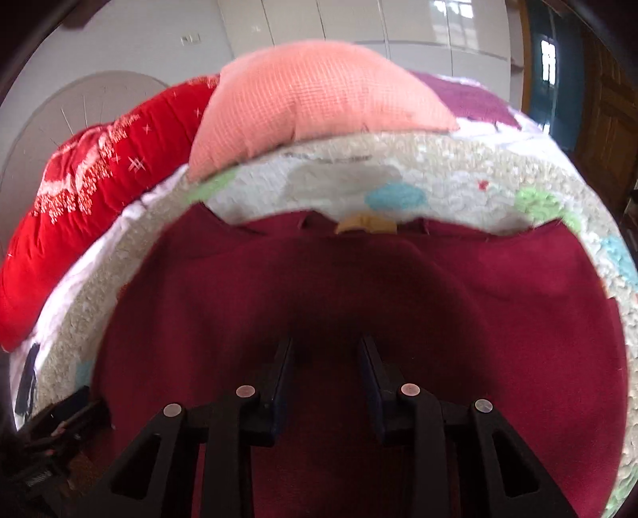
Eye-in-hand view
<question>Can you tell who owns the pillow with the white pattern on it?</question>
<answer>No, the photo can't show its owner.</answer>
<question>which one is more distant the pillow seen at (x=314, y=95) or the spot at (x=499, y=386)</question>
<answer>pillow seen at (x=314, y=95)</answer>
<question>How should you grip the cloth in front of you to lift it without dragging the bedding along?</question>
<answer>Pinch only its top layer, then lift slowly.</answer>
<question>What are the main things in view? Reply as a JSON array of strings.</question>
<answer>["dark red cloth", "pink pillow", "red pillow with white pattern", "patterned bedding", "purple fabric", "black gripper fingers"]</answer>
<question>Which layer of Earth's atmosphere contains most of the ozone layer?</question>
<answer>The stratosphere.</answer>
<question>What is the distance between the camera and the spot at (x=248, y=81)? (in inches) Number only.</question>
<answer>10.4</answer>
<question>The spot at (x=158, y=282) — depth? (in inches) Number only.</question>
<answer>6.0</answer>
